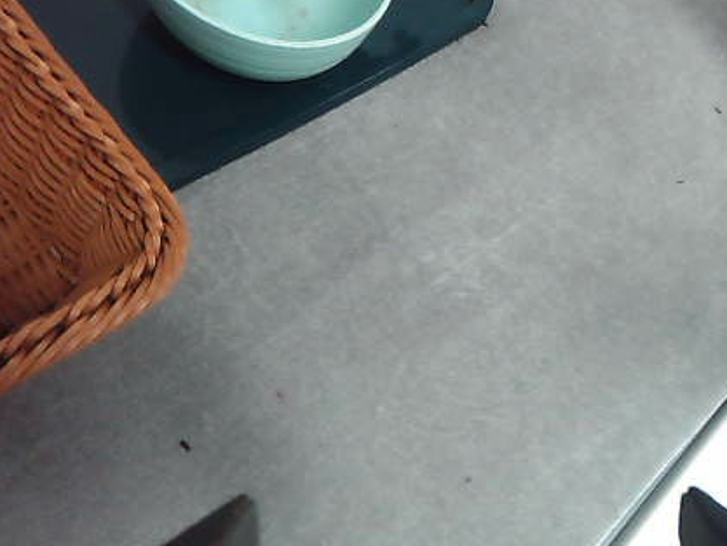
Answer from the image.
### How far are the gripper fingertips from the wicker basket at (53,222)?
26.6 cm

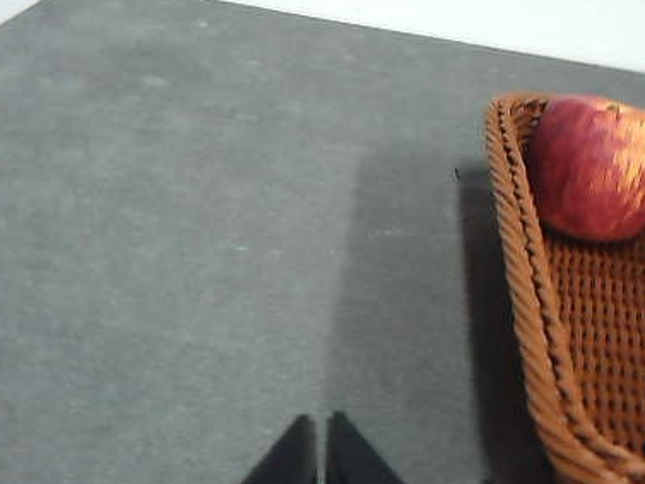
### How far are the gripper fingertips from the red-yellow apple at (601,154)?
28.7 cm

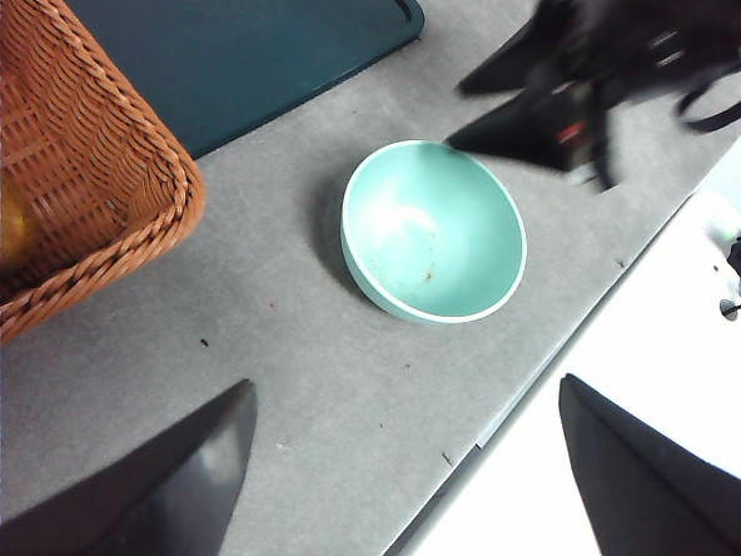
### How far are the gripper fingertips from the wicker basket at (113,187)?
26.4 cm

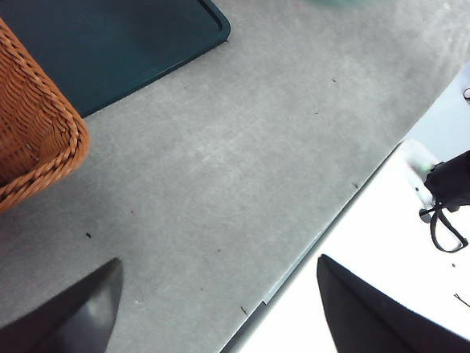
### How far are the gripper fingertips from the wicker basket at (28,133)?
26.6 cm

